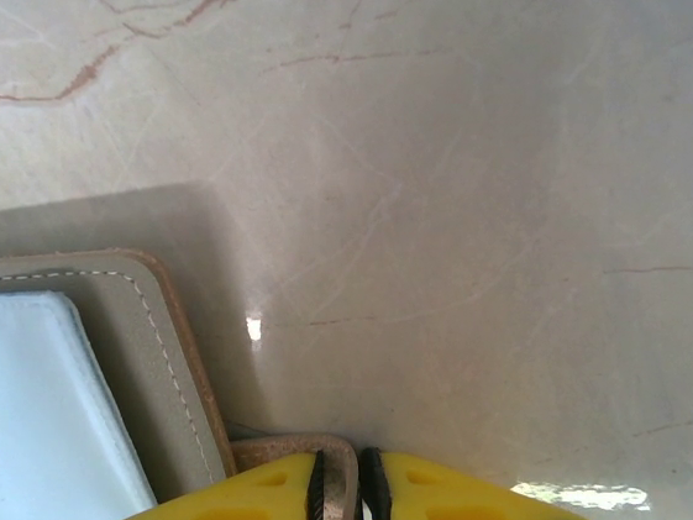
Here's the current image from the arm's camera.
Prompt: In this wrist-cam shot, is the card holder at pixel column 136, row 353 on the left or the right side of the fingers?
Response: left

Prompt: In the wrist cam, what up/down offset separates the end effector's pointing axis from the card holder at pixel column 136, row 353 (millimeters)?
Response: up by 30

